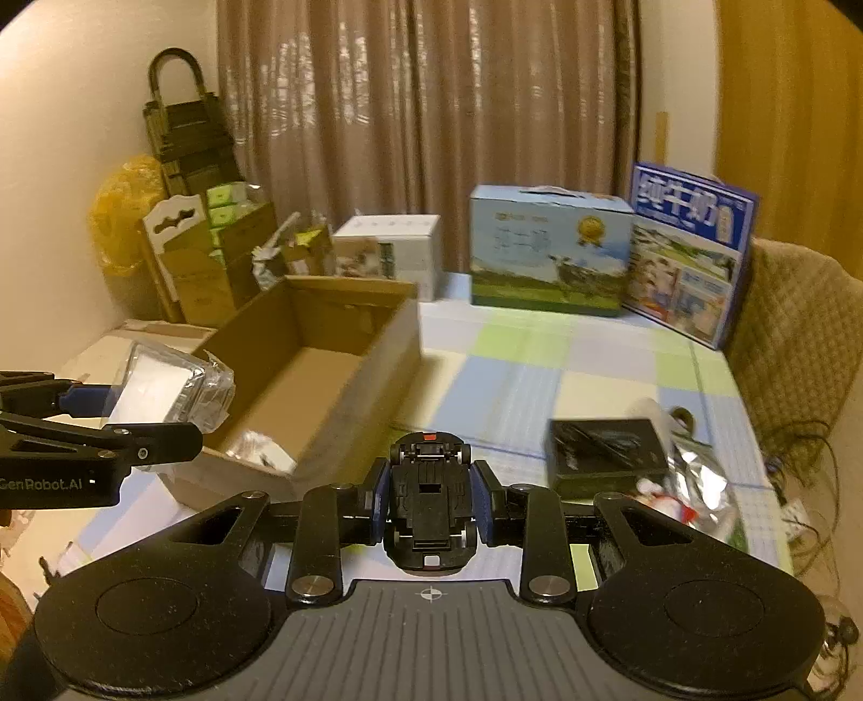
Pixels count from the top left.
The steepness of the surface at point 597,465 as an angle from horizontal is 8°.
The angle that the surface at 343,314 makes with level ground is 89°.
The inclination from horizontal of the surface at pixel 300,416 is 1°.
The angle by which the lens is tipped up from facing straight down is 57°.
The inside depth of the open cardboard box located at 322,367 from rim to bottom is 0.128 meters.
